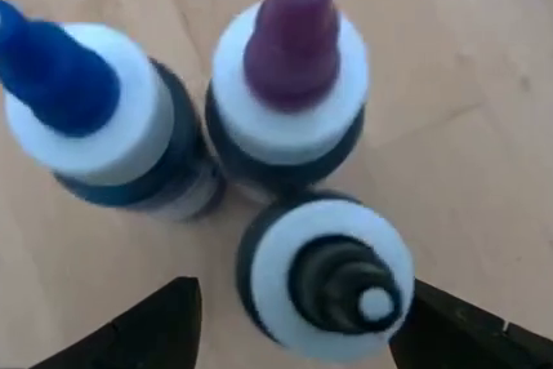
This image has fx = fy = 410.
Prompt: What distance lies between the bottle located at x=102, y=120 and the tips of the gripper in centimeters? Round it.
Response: 6 cm

